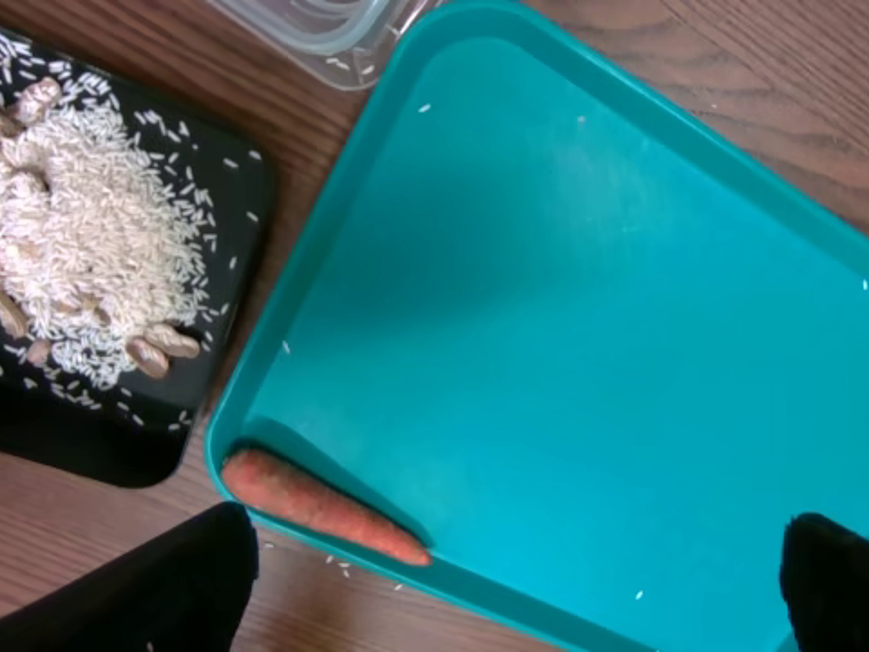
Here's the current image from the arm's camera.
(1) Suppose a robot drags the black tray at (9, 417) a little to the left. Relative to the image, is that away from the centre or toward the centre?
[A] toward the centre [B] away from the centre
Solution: B
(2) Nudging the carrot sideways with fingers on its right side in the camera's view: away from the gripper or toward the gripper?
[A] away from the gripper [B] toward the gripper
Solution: A
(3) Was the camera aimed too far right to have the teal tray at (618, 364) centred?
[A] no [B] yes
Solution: A
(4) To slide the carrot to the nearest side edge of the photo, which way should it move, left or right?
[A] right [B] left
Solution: B
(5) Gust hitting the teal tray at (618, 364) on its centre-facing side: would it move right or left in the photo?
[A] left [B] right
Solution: B
